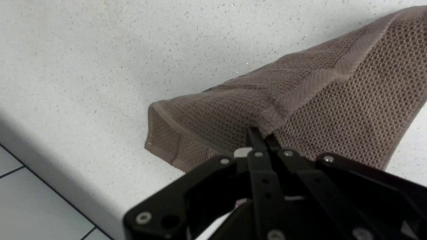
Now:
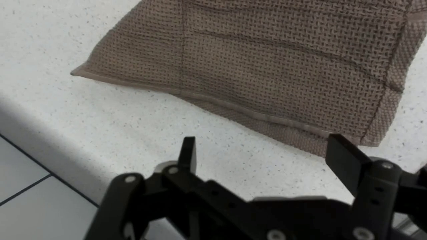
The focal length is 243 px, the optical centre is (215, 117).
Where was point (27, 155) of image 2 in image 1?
[76, 210]
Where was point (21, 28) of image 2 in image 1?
[98, 123]
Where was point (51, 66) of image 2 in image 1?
[117, 153]
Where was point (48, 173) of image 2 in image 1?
[93, 226]
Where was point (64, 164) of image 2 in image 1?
[110, 221]
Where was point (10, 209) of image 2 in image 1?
out of view
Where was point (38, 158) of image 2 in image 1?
[86, 213]
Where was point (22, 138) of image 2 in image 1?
[76, 196]
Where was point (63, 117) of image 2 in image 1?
[118, 188]
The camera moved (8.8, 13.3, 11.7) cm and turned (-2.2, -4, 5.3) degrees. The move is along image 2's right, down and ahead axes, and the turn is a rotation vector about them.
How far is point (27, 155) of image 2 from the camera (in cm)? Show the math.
Match in image 1: (76, 210)
Lens distortion: small
With the camera's turn undone = (76, 210) rotated by (2.2, 4, -5.3) degrees = (108, 207)
Shift in x = 108 - 27 = 81 px
Pixels from centre = 108 - 215 = -107 px
Depth = (focal length * move right - pixels from centre * move ahead) / shift = (243 * 8.8 - (-107) * 11.7) / 81 = (2138.4 - (-1251.9)) / 81 = 3390.3 / 81 = 41.9 cm
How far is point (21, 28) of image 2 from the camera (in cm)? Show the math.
Match in image 1: (98, 123)
Lens distortion: small
With the camera's turn undone = (98, 123) rotated by (2.2, 4, -5.3) degrees = (119, 123)
Shift in x = 119 - 21 = 98 px
Pixels from centre = 119 - 215 = -96 px
Depth = (focal length * move right - pixels from centre * move ahead) / shift = (243 * 8.8 - (-96) * 11.7) / 98 = (2138.4 - (-1123.2)) / 98 = 3261.6 / 98 = 33.3 cm
